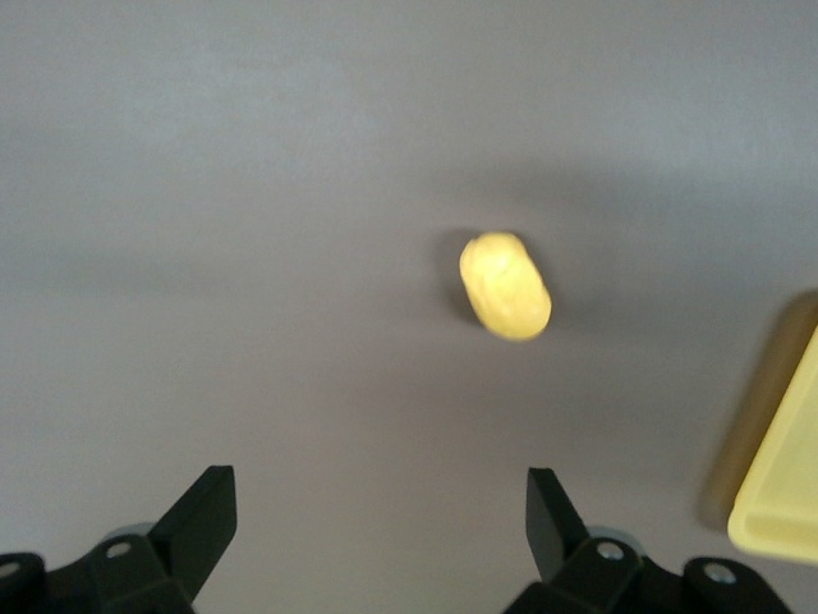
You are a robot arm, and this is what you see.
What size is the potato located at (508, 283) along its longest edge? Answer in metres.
About 0.088m
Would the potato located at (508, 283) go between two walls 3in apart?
Yep
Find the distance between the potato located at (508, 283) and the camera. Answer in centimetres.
About 34.9cm
